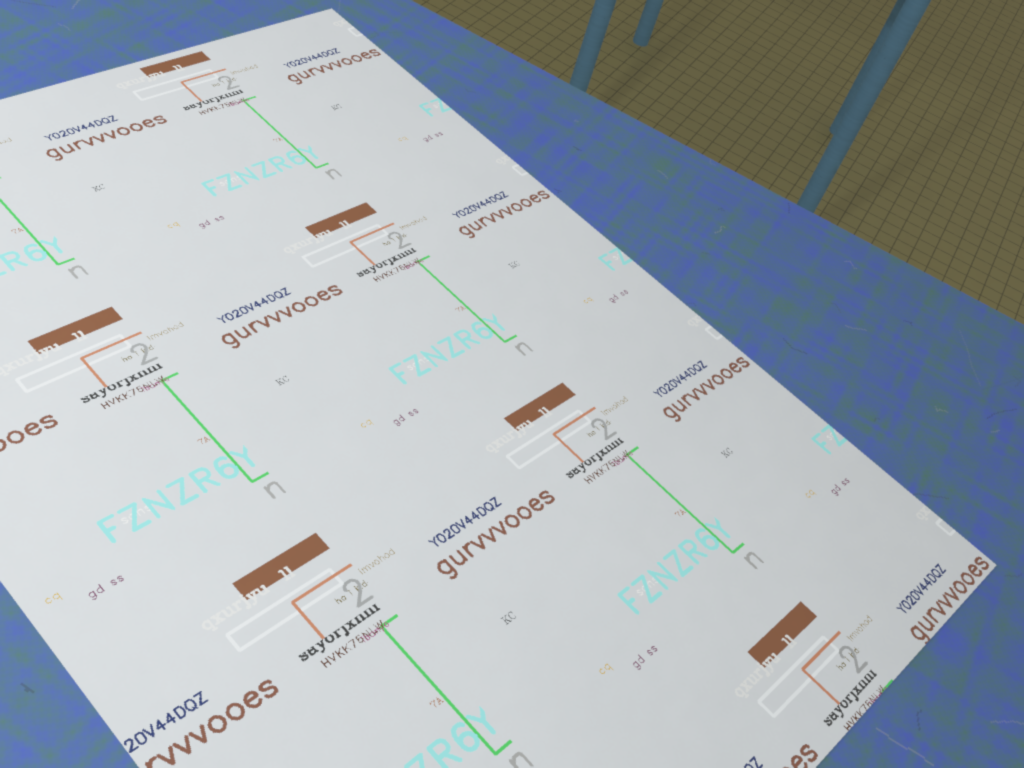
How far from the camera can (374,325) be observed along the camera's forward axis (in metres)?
0.33

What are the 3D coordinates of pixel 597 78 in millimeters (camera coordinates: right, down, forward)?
(144, -514, 1938)

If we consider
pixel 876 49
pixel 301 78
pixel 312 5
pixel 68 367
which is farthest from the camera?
pixel 876 49

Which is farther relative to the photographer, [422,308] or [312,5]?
[312,5]

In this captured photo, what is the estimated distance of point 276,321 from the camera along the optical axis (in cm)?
31.9

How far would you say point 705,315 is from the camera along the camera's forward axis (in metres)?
0.36

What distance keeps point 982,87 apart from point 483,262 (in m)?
2.17

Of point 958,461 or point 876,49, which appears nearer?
point 958,461

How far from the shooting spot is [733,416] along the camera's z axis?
1.101 feet

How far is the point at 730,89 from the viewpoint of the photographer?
79.30 inches

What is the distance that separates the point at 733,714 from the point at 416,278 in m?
0.15

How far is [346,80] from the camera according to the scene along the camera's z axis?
40.0 centimetres

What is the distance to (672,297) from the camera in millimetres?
364

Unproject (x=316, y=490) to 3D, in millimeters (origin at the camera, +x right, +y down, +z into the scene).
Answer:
(-48, 26, 285)

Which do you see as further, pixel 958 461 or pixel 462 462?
pixel 958 461

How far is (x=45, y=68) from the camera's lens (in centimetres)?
36.7

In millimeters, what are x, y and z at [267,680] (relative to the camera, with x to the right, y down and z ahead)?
(-53, 64, 249)

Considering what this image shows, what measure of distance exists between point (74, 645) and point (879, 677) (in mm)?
190

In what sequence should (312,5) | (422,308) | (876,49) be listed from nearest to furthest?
(422,308), (312,5), (876,49)

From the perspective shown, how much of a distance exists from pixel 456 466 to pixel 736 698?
0.09 meters

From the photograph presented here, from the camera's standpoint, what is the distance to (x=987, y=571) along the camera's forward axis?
31.9 cm

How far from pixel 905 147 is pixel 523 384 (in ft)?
6.16

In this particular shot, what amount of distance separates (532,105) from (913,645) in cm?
22.8
